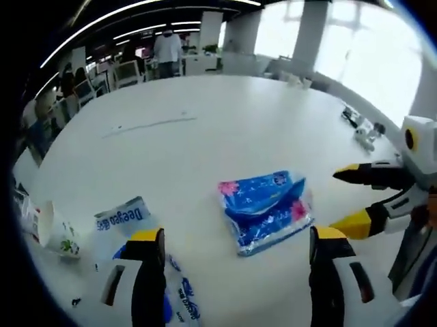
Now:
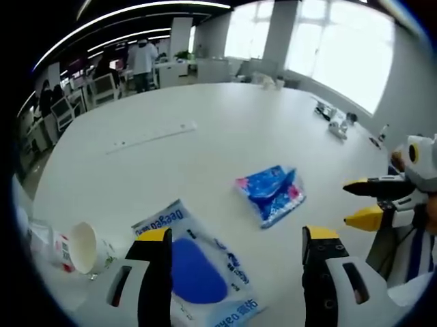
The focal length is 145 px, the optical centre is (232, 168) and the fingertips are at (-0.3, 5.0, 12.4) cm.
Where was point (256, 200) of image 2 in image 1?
[237, 217]
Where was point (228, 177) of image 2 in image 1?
[214, 179]
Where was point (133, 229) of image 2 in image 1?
[96, 219]
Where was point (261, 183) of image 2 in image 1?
[256, 193]
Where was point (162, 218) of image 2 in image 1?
[120, 214]
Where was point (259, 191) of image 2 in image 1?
[248, 204]
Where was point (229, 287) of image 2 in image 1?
[174, 314]
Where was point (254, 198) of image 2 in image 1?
[234, 214]
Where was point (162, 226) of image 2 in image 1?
[120, 222]
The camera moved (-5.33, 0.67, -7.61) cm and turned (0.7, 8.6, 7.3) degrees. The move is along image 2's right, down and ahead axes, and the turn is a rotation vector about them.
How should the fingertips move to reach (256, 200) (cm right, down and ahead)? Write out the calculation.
Match in image 1: (237, 217)
Lens distortion: small
Without the rotation = (237, 217) rotated by (-0.7, -8.6, -7.3) degrees = (222, 219)
Parallax in x = 222 - 256 = -34 px
Pixels from centre = 222 - 232 = -10 px
Depth = (focal length * move right - pixels from centre * move ahead) / parallax = (145 * (-5.33) - (-10) * (-7.61)) / (-34) = (-772.85 - 76.1) / (-34) = -848.95 / (-34) = 25.0 cm
Right of the camera: about 4.2 cm
Down from the camera: about 5.7 cm
Offset = (right, down, depth) - fingertips = (4.2, 5.7, 25.0) - (-0.3, 5.0, 12.4) = (4.5, 0.7, 12.6) cm
Between the fingers? no
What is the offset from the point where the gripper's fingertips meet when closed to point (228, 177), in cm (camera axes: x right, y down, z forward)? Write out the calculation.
Match in image 1: (214, 179)
Lens distortion: small
Without the rotation = (214, 179) rotated by (-0.7, -8.6, -7.3) degrees = (193, 185)
Parallax in x = 193 - 228 = -35 px
Pixels from centre = 193 - 232 = -39 px
Depth = (focal length * move right - pixels from centre * move ahead) / parallax = (145 * (-5.33) - (-39) * (-7.61)) / (-35) = (-772.85 - 296.79) / (-35) = -1069.64 / (-35) = 30.6 cm
Right of the camera = (x - centre x) * depth / focal length = (228 - 232) * 30.6 / 145 = -0.8 cm
Down from the camera = (y - centre y) * depth / focal length = (177 - 168) * 30.6 / 145 = 1.9 cm
Offset = (right, down, depth) - fingertips = (-0.8, 1.9, 30.6) - (-0.3, 5.0, 12.4) = (-0.5, -3.1, 18.2) cm
Between the fingers? no
